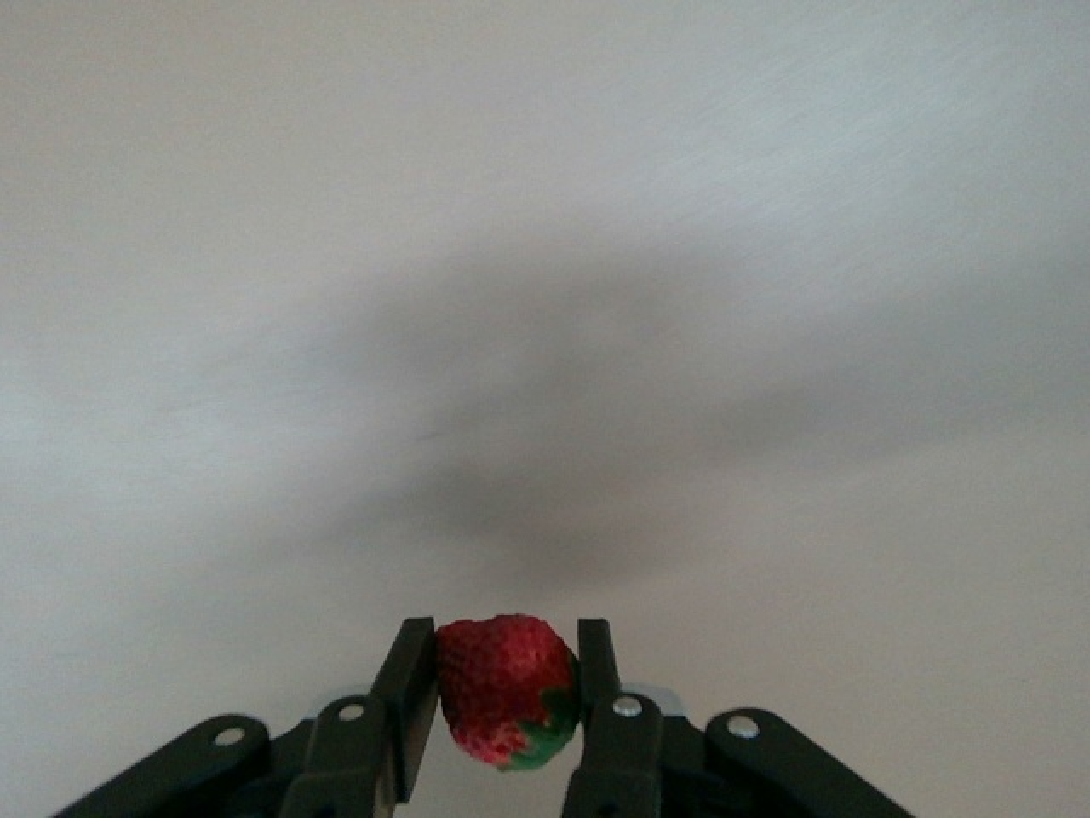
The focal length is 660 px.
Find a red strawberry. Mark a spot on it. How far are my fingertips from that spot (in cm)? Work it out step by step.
Where the fingertips would meet: at (505, 651), depth ≈ 16.4 cm
Red strawberry: at (508, 673), depth ≈ 14.2 cm
Ahead = object depth − fingertip depth = 14.2 − 16.4 = -2.2 cm
Right of the fingertips ≈ 0.2 cm
Down from the fingertips ≈ -0.3 cm
Straight-line distance = √(ahead² + right² + down²) = √((-2.2)² + 0.2² + (-0.3)²) = 2.2 cm
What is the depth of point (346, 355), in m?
0.27
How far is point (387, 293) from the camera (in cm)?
25.5
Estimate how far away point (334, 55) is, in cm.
23.5
